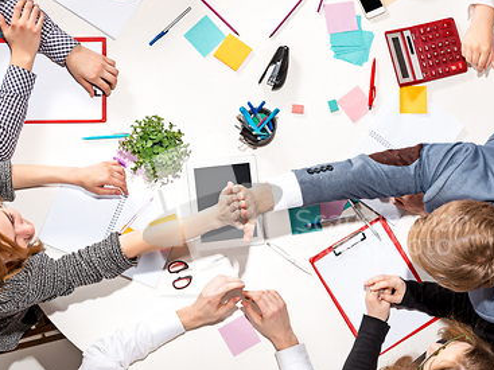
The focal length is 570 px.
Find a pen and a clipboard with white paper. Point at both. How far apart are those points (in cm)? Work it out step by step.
Pen: pixel (372, 85), depth ~ 152.7 cm
Clipboard with white paper: pixel (362, 268), depth ~ 149.8 cm
Offset in the image plane ~ 48.7 cm
Depth offset = 152.7 - 149.8 = 2.9 cm
Total distance = sqrt(offset in the image plane**2 + depth offset**2) = sqrt(48.7**2 + 2.9**2) = 48.8 cm
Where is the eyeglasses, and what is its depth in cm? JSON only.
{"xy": [440, 349], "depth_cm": 144.9}
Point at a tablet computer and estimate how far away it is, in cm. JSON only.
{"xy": [210, 191], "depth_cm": 148.1}
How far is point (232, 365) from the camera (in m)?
1.45
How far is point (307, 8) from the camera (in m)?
1.54
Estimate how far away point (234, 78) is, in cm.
151.2
